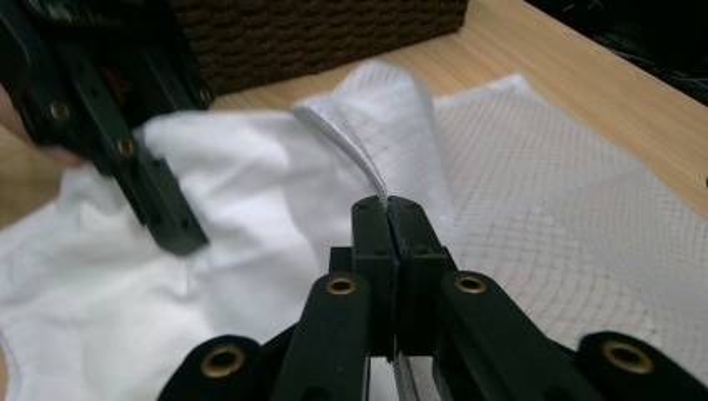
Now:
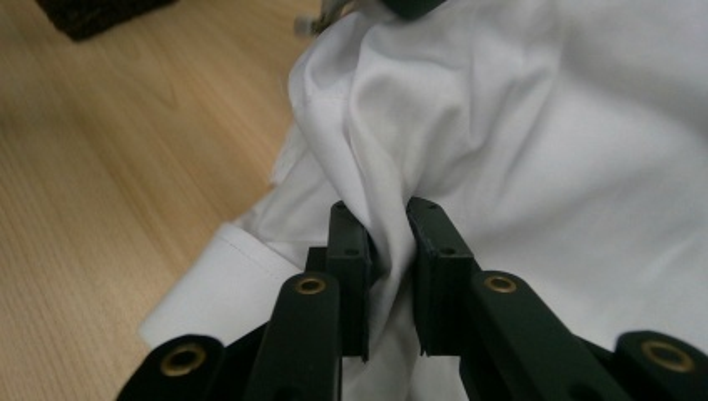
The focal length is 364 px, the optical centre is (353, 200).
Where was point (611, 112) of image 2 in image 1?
hidden
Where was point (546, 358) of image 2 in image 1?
on the gripper
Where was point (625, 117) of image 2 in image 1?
hidden
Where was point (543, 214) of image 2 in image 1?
hidden
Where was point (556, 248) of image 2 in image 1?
hidden
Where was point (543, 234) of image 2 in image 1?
hidden
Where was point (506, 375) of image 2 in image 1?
on the gripper
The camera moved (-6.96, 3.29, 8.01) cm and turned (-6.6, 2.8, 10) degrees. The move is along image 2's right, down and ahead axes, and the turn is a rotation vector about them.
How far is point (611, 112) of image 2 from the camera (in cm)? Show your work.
Same point in image 1: hidden, so can't triangulate
Depth ≈ 12.0 cm
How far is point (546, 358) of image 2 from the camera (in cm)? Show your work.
Same point in image 1: it moves with the camera, so can't triangulate
Depth ≈ 4.9 cm
